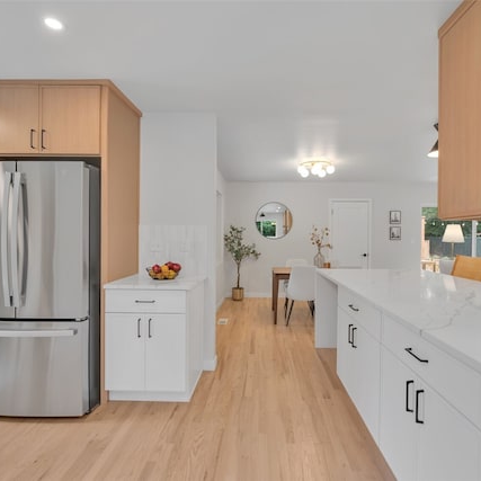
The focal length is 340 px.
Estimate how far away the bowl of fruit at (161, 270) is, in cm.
268.9
